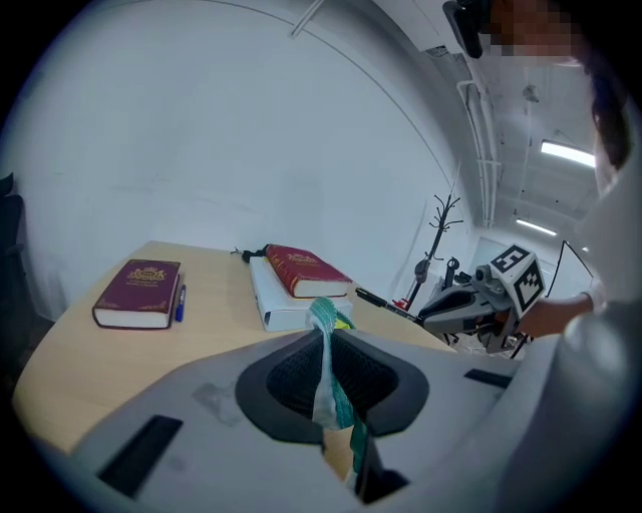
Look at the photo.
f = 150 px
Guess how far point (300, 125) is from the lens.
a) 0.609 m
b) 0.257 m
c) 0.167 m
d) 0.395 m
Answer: a)
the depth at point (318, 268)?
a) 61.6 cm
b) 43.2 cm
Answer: b)
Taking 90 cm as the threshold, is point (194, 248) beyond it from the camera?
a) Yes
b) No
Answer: b)
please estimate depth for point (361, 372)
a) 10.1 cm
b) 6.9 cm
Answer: b)
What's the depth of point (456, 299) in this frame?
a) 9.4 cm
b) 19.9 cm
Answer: b)
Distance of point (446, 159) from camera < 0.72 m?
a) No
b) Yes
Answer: a)
